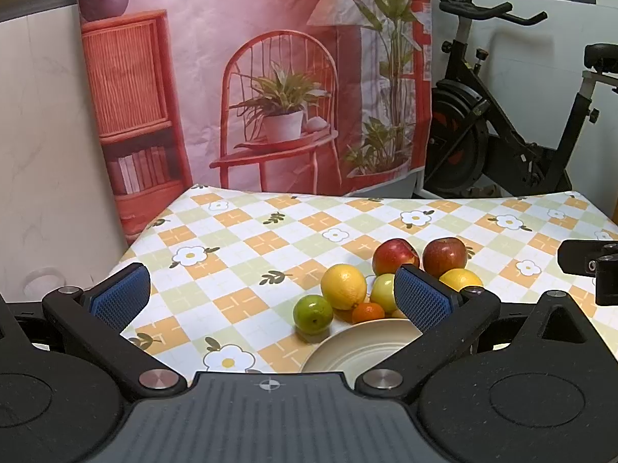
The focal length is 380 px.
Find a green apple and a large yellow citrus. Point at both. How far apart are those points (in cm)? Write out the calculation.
Green apple: at (313, 314), depth: about 39.7 cm
Large yellow citrus: at (344, 287), depth: about 42.5 cm
Gap in the image plane: about 4.5 cm
Depth gap = 42.5 - 39.7 = 2.8 cm
Distance = sqrt(gap in the image plane^2 + depth gap^2) = sqrt(4.5^2 + 2.8^2) = 5.3 cm
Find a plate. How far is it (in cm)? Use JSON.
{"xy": [361, 346], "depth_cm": 37.3}
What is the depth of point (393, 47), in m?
1.267
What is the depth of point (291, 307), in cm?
46.0
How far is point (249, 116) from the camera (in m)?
1.065
